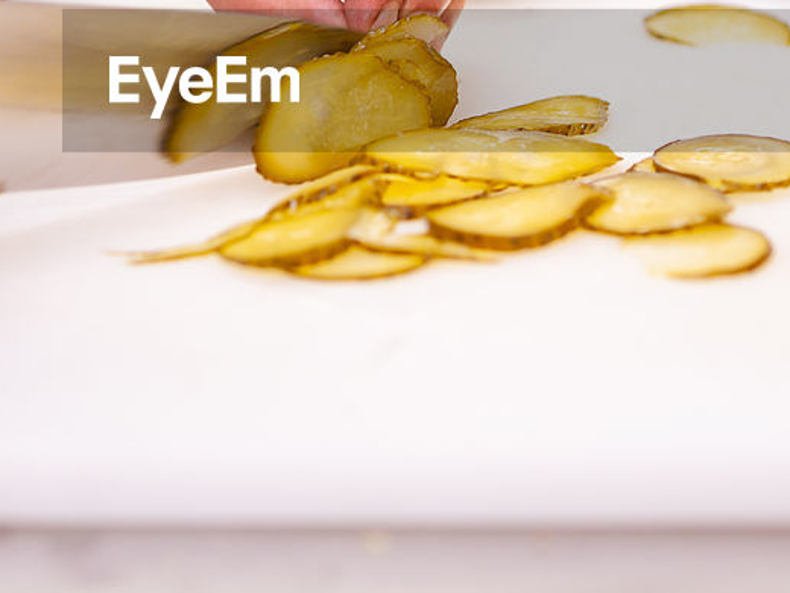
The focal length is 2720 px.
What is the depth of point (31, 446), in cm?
66.9
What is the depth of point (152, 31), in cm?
79.4
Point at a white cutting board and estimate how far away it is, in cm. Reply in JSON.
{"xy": [485, 351], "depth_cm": 69.6}
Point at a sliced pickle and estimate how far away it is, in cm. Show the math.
Position in the image: (491, 154)
Endpoints: (362, 152), (616, 158)
Span in pixels = √((616 − 362)² + (158 − 152)²) = 254 px
Actual span ≈ 7.1 cm
Distance from the camera = focal length × actual span ÷ span in pixels = 2720 × 7.1 ÷ 254 = 76.0 cm
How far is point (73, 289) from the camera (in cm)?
73.5
